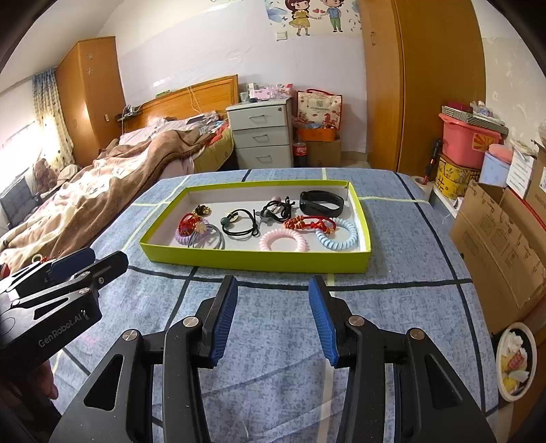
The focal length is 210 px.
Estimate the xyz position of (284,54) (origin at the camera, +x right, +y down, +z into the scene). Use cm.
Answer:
(10.3, -141.1, 125.3)

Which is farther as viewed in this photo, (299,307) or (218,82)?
(218,82)

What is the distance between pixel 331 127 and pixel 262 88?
661 mm

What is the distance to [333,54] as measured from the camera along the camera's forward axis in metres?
1.173

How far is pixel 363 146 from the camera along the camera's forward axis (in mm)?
1611

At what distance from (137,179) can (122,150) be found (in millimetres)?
1113

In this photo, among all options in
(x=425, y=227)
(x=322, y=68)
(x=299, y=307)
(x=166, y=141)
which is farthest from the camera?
(x=322, y=68)

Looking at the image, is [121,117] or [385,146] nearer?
[385,146]

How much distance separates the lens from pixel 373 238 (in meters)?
0.241

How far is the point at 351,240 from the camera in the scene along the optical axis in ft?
0.778

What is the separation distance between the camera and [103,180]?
0.868 m

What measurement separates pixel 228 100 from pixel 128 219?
5.049ft

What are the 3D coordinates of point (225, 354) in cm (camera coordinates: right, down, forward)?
(-3.9, 10.7, 15.4)

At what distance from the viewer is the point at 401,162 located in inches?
34.80

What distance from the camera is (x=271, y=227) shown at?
27.9 cm

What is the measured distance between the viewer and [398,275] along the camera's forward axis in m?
0.192

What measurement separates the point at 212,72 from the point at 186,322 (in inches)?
79.72

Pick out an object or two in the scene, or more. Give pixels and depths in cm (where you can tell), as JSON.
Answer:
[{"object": "black wristband", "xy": [321, 203]}, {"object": "shallow lime-green tray", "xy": [239, 261], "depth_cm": 21.7}]
